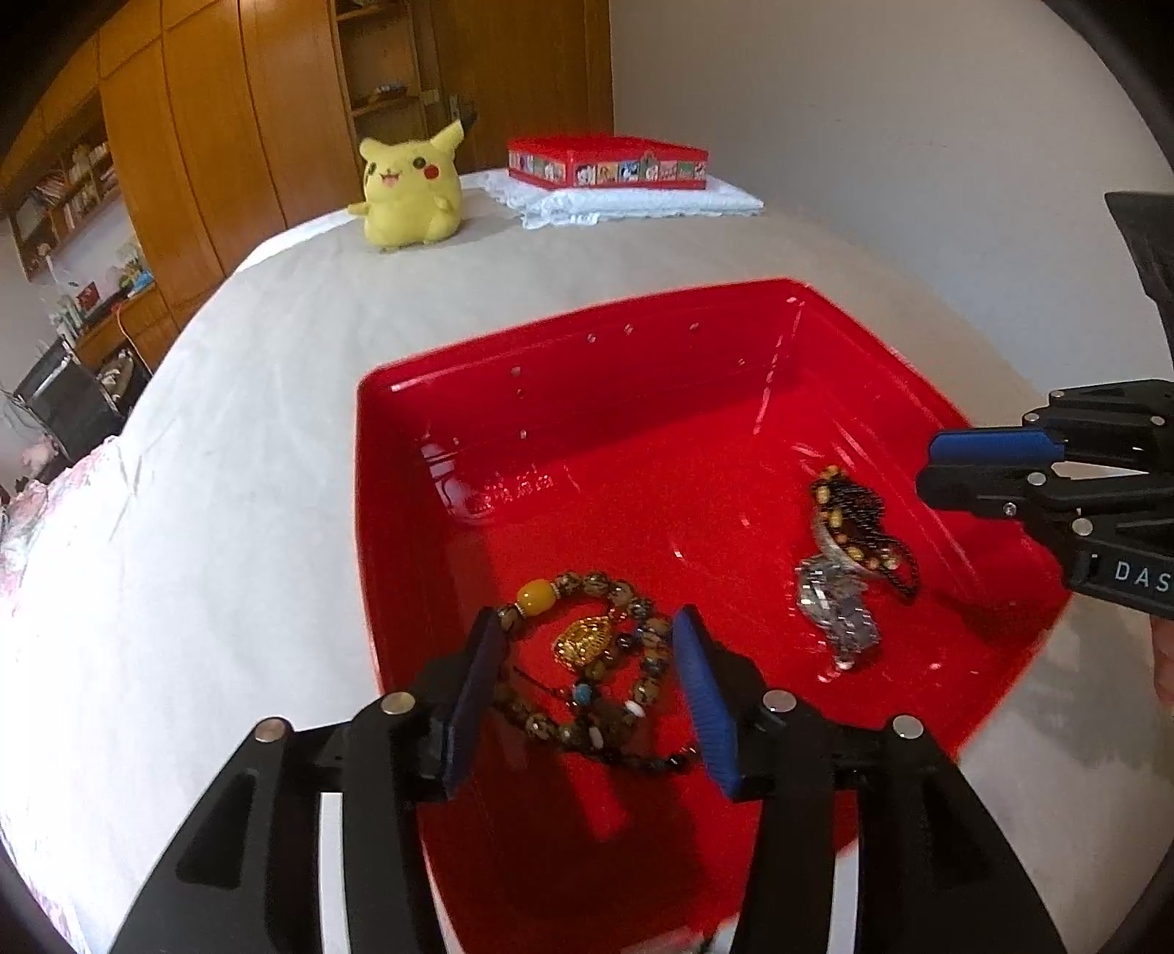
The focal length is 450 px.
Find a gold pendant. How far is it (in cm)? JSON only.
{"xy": [580, 643], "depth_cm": 16.3}
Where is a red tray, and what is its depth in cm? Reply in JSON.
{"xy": [650, 442], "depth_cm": 23.7}
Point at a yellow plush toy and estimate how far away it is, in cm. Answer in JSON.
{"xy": [409, 180], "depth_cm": 37.7}
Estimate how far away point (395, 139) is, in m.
1.401
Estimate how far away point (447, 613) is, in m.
0.176
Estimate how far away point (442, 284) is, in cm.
37.5
